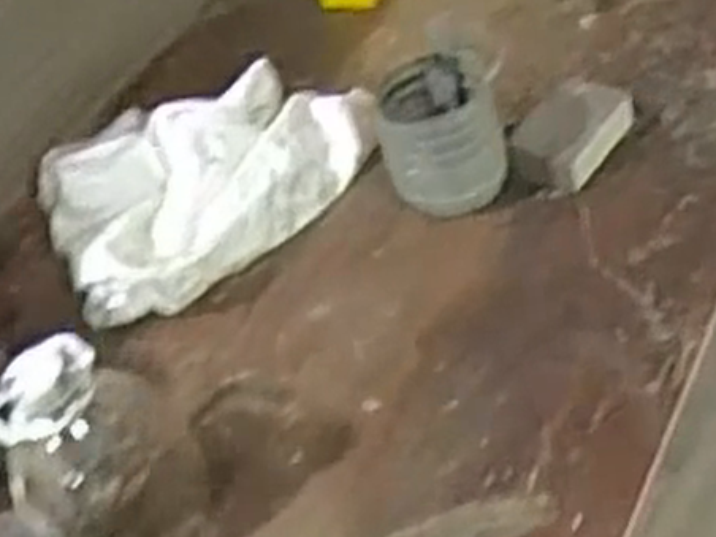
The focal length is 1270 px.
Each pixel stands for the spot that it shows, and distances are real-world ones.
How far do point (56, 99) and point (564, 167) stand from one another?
0.36m

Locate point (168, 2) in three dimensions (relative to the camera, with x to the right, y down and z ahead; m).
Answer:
(-0.141, -0.198, 0.960)

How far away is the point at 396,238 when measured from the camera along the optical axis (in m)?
0.75

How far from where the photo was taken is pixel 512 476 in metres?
0.62

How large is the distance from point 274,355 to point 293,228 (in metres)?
0.09

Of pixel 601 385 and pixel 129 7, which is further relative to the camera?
pixel 129 7

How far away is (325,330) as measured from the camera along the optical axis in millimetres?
721

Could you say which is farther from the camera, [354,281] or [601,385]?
[354,281]

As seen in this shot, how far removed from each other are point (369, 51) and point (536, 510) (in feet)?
1.23

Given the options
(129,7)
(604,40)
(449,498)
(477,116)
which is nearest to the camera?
(449,498)

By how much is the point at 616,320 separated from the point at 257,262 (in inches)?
8.87

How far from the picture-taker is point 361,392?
68.7 cm

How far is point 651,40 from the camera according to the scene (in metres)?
0.82

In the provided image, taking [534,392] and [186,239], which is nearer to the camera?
[534,392]

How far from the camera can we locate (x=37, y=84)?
34.09 inches

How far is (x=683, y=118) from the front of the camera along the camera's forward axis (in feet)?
2.48

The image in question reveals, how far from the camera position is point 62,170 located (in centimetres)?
78.8

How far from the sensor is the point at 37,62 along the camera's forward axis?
0.86 meters

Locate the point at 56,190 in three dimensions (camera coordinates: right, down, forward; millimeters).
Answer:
(-184, -48, 794)

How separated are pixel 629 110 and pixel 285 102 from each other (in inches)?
8.54

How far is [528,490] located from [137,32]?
49.5 cm

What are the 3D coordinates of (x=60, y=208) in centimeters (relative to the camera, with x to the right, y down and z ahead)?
(-18.1, -3.7, 79.3)

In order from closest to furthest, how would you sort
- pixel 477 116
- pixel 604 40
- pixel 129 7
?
1. pixel 477 116
2. pixel 604 40
3. pixel 129 7
